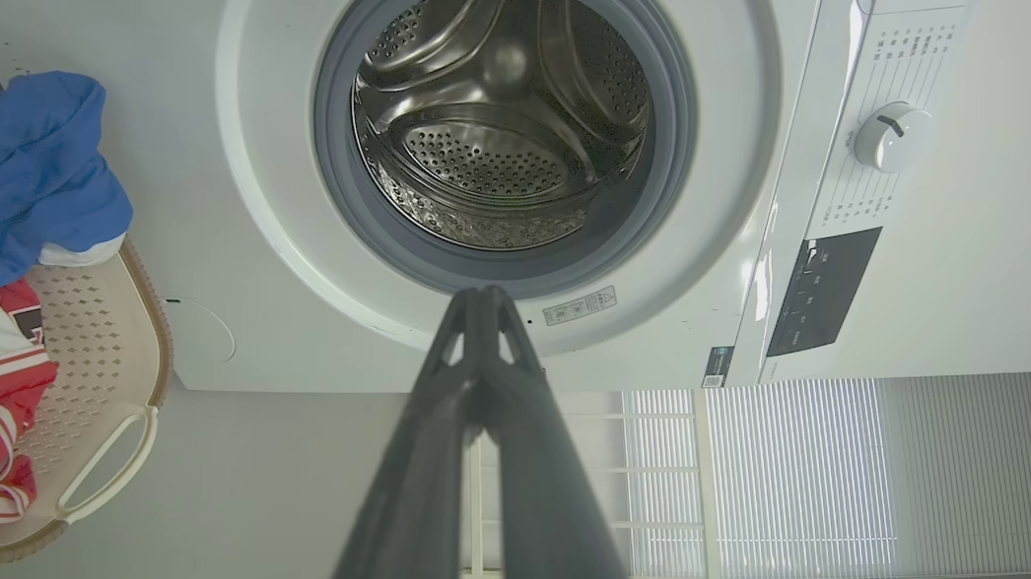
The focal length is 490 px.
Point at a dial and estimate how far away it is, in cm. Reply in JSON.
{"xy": [895, 133], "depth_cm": 40.4}
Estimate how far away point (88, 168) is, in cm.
38.1
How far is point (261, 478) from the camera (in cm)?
88.3
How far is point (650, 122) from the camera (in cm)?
42.5
